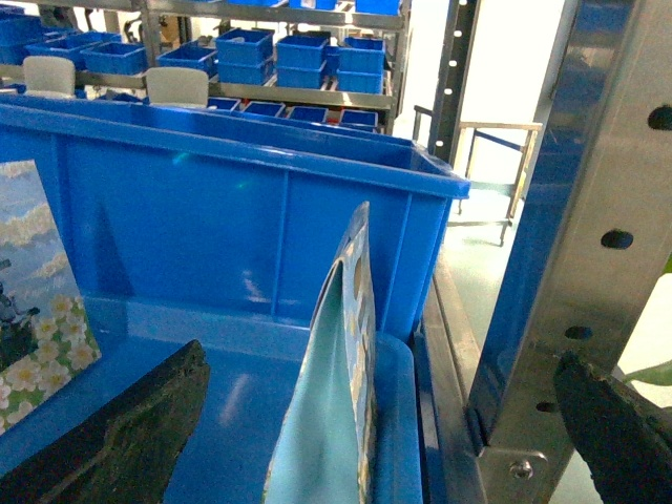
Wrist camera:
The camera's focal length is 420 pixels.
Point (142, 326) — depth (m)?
approximately 0.376 m
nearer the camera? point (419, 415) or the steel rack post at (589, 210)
the steel rack post at (589, 210)
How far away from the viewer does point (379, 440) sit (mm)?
approximately 283 mm
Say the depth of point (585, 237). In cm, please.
approximately 17.8 cm
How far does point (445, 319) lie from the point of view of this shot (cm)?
approximately 43.8 cm
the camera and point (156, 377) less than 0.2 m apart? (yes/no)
yes
